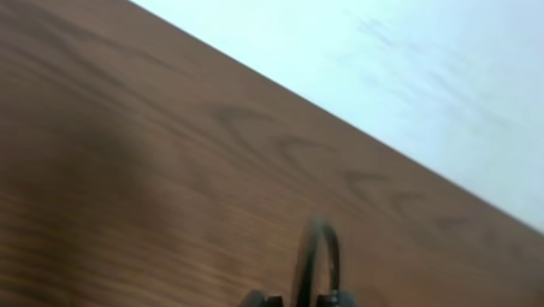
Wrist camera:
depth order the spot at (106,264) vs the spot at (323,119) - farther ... the spot at (323,119)
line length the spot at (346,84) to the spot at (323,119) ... 6cm
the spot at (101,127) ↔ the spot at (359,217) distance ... 33cm
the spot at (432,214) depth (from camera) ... 62cm
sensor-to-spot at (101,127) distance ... 39cm
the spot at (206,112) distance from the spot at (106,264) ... 20cm
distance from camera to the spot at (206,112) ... 46cm
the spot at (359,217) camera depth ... 52cm
